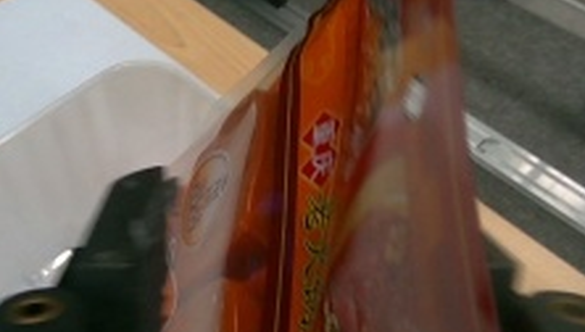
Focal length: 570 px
[request] Estimate the camera's range to the point at x=104, y=111. A rough figure will do.
[reply] about 25cm
[request] Along the viewing direction, how far away is the point at x=573, y=6? A rough figure will do.
[reply] about 148cm
[request] Would you say the point at x=51, y=167 sits under 20cm away from the camera?
[reply] no
[request] What's nearer the camera in this picture, the point at x=14, y=309 or the point at x=148, y=54?
[reply] the point at x=14, y=309
